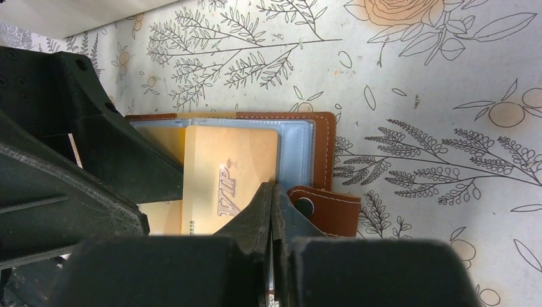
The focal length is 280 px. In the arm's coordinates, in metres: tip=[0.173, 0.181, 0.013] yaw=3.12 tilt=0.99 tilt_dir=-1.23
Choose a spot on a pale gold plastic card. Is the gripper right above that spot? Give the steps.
Pale gold plastic card: pixel (230, 167)
Going straight down, the gripper lands at: (282, 188)
Offset right in the picture ~ -0.022 m
Offset up in the picture ~ 0.012 m
Picture right, in the arm's axes = (cos(yaw), sin(yaw)) = (cos(3.12), sin(3.12)) = (-1.000, 0.022)
Picture up, in the arm's axes = (-sin(yaw), cos(yaw)) = (-0.022, -1.000)
Move = offset right * picture right + offset up * picture up = -0.022 * (-1.000, 0.022) + 0.012 * (-0.022, -1.000) = (0.022, -0.012) m
New position = tip + move = (0.173, 0.181) + (0.022, -0.012) = (0.195, 0.169) m
Distance to move = sqrt(0.022**2 + (-0.012)**2) = 0.025 m
Lined up (within 0.02 m)? 0.025 >= 0.02, so no
